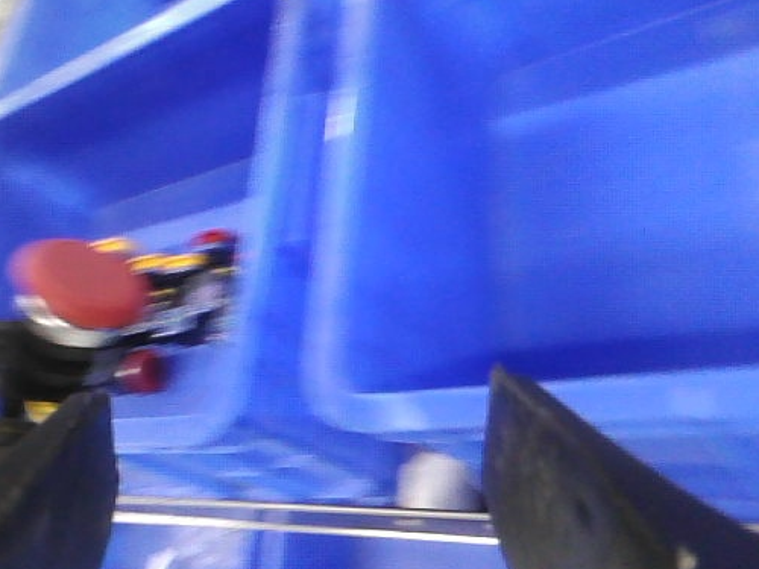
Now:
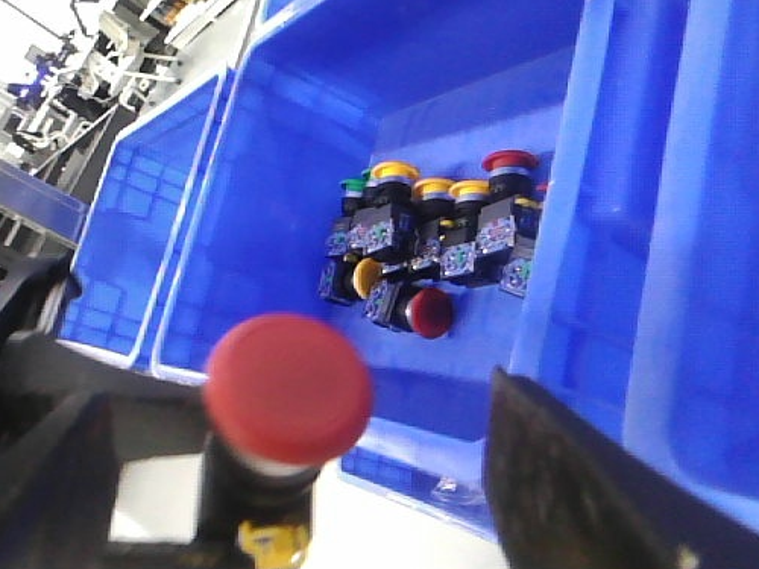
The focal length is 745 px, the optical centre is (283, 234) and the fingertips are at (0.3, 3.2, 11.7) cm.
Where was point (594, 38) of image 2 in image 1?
[278, 125]
